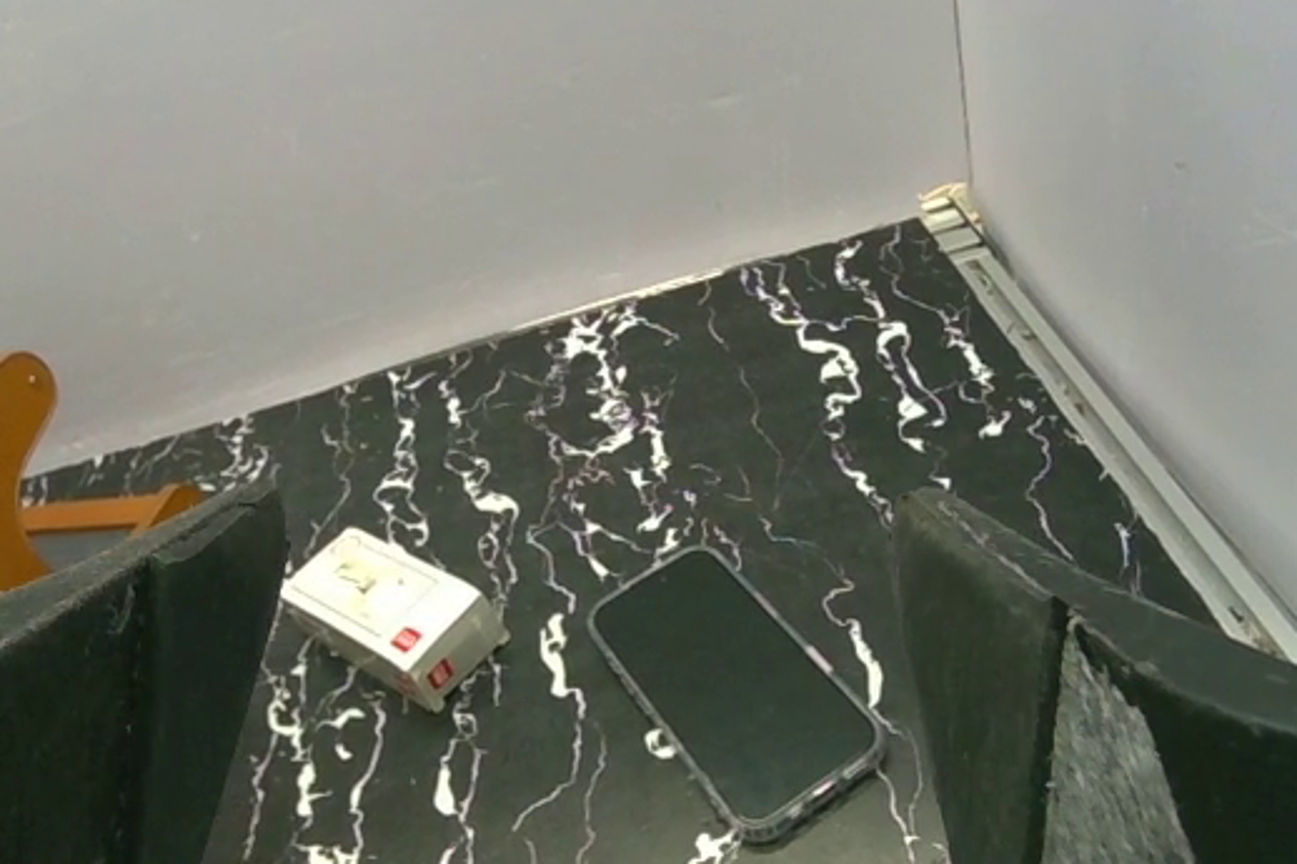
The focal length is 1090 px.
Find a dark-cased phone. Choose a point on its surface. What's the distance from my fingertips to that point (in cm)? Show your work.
Where the fingertips would meet: at (580, 510), depth ≈ 14.9 cm
Dark-cased phone: at (734, 689), depth ≈ 48.0 cm
Ahead = object depth - fingertip depth = 48.0 - 14.9 = 33.1 cm
Right of the fingertips ≈ 5.1 cm
Down from the fingertips ≈ 11.9 cm
Straight-line distance = √(ahead² + right² + down²) = √(33.1² + 5.1² + 11.9²) = 35.5 cm
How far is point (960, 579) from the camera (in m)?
0.120
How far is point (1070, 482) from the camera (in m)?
0.537
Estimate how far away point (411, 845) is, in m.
0.469
